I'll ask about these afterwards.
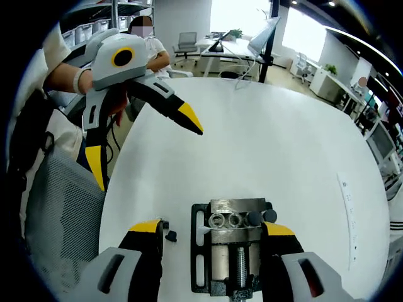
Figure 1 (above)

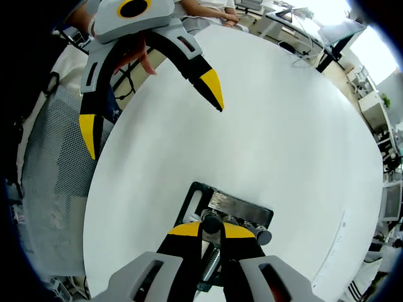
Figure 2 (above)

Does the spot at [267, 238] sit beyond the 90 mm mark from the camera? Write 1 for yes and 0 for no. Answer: 1
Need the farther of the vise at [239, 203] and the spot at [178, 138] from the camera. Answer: the spot at [178, 138]
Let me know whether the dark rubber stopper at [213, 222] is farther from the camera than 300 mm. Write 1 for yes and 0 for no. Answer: 0
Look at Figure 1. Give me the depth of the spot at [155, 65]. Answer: 720 mm
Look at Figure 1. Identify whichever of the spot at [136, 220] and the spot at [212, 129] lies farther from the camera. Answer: the spot at [212, 129]
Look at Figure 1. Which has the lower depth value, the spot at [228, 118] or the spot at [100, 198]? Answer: the spot at [100, 198]
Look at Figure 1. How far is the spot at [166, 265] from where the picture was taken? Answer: 149 mm
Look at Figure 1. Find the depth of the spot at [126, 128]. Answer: 1348 mm
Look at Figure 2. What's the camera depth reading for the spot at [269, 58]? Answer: 260 mm
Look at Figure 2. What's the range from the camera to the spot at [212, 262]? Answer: 132 mm
